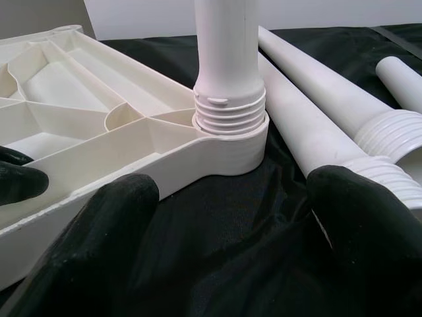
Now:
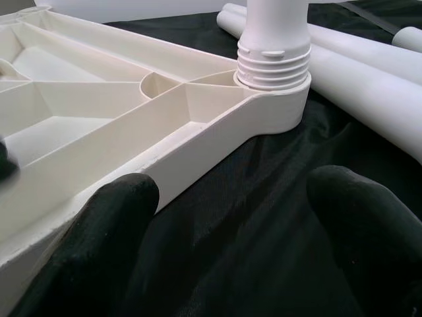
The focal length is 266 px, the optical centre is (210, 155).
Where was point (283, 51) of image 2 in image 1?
[226, 100]
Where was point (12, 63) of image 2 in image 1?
[34, 76]
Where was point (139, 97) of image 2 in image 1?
[109, 125]
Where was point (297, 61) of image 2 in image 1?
[243, 109]
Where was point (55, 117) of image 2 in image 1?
[41, 135]
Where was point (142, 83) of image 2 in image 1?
[111, 113]
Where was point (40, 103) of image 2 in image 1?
[29, 121]
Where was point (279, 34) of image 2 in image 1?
[221, 82]
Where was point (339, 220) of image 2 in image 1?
on the gripper
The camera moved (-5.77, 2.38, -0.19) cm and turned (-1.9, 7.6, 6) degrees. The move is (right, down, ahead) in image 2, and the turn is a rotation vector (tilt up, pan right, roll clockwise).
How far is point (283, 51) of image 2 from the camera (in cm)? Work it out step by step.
Match in image 1: (226, 100)
Lens distortion: small
With the camera's turn undone = (226, 100) rotated by (1.9, -7.6, -6) degrees = (184, 91)
Shift in x = 184 - 283 = -99 px
Pixels from centre = 184 - 210 = -26 px
Depth = (focal length × move right - pixels from centre × move ahead) / shift = (266 × (-5.77) - (-26) × (-0.19)) / (-99) = (-1534.82 - 4.94) / (-99) = -1539.76 / (-99) = 15.6 cm
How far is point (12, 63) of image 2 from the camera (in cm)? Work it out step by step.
Match in image 1: (34, 76)
Lens distortion: small
With the camera's turn undone = (34, 76) rotated by (1.9, -7.6, -6) degrees = (-33, 80)
Shift in x = -33 - 12 = -45 px
Pixels from centre = -33 - 210 = -243 px
Depth = (focal length × move right - pixels from centre × move ahead) / shift = (266 × (-5.77) - (-243) × (-0.19)) / (-45) = (-1534.82 - 46.17) / (-45) = -1580.99 / (-45) = 35.1 cm
